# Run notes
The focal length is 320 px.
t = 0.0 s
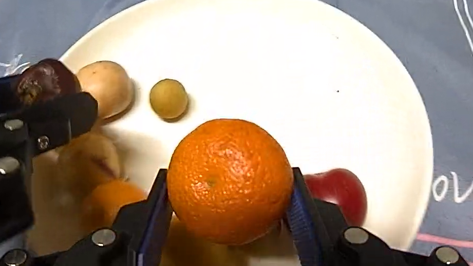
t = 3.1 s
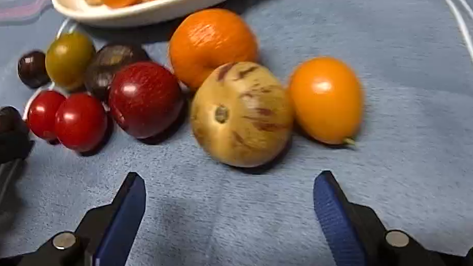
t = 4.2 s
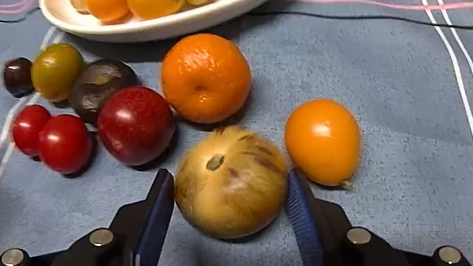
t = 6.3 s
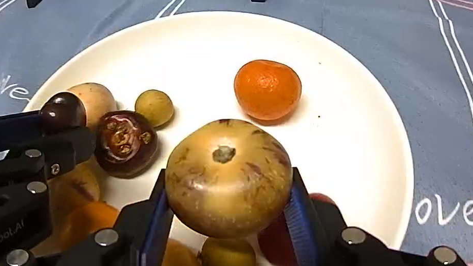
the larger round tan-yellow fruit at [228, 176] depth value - 3.8 inches
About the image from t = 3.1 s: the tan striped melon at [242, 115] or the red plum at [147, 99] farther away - The red plum
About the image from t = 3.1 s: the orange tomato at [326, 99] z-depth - 4.9 inches
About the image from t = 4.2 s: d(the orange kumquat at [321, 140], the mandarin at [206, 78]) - 2.3 inches
